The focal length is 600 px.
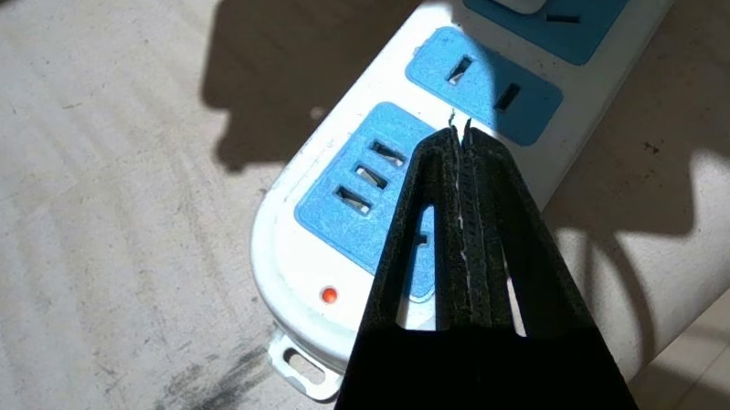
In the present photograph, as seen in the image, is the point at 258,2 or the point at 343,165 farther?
the point at 258,2

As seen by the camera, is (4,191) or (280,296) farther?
(4,191)

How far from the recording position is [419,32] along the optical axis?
0.152 meters

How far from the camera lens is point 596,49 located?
0.485ft

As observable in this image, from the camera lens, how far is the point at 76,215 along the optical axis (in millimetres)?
163

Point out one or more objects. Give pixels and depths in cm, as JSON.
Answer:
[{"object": "power strip", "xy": [333, 248], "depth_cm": 13.2}, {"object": "pale table", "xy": [3, 198], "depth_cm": 16.5}]

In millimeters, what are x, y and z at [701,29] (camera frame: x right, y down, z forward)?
(112, -58, 186)

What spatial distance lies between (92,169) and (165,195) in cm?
2.1

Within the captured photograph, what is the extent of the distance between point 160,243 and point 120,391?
1.47 inches

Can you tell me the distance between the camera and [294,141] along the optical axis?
0.172 meters

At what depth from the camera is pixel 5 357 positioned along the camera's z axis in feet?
0.491

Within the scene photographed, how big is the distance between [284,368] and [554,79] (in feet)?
0.320

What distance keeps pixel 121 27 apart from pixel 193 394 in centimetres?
11.4

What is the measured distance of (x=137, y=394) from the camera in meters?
0.147

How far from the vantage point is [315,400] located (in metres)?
0.147

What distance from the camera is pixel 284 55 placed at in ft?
0.599

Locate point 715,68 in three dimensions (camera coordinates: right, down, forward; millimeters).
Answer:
(114, -44, 182)

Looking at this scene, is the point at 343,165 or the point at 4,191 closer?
the point at 343,165
